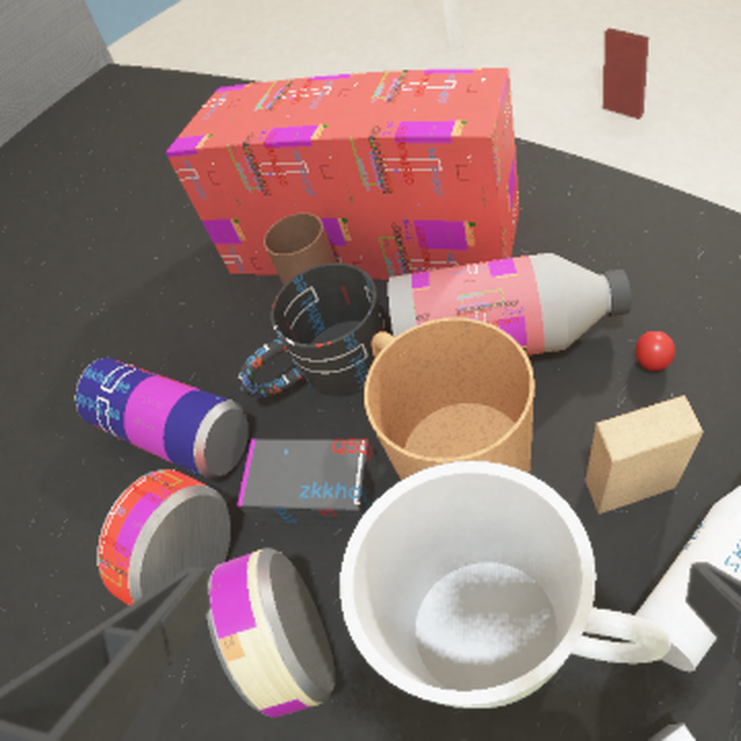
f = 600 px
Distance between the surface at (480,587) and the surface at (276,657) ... 12.4 cm
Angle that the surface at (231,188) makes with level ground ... 90°
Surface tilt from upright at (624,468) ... 1°
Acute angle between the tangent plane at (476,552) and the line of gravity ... 4°
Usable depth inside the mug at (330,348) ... 5.8 cm
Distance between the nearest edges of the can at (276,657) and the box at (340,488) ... 3.3 cm
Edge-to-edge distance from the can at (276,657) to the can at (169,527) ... 2.9 cm
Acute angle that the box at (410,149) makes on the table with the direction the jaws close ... 13°
